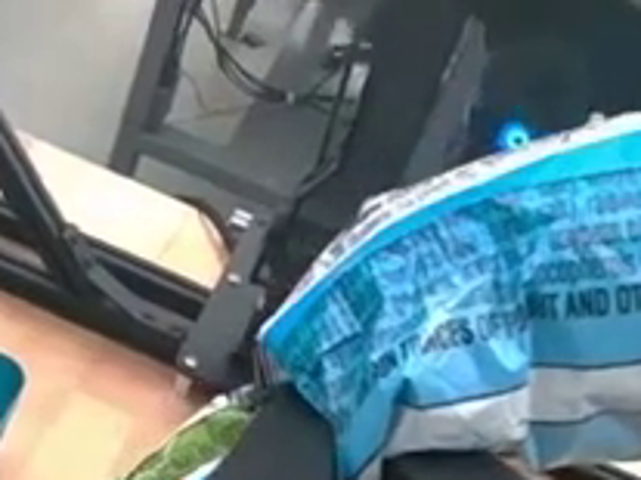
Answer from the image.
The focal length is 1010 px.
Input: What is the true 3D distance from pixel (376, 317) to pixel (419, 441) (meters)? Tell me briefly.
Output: From pixel (376, 317) to pixel (419, 441) it is 0.013 metres.
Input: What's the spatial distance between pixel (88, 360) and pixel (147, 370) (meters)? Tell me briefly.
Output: Pixel (88, 360) and pixel (147, 370) are 0.041 metres apart.
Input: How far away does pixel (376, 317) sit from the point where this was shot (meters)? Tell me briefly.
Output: In this image, the depth of pixel (376, 317) is roughly 0.097 metres.
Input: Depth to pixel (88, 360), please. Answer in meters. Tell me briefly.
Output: The estimated depth of pixel (88, 360) from the camera is 0.663 metres.
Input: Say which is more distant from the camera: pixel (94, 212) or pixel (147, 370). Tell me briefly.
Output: Between pixel (94, 212) and pixel (147, 370), the one lying at greater depth is pixel (94, 212).
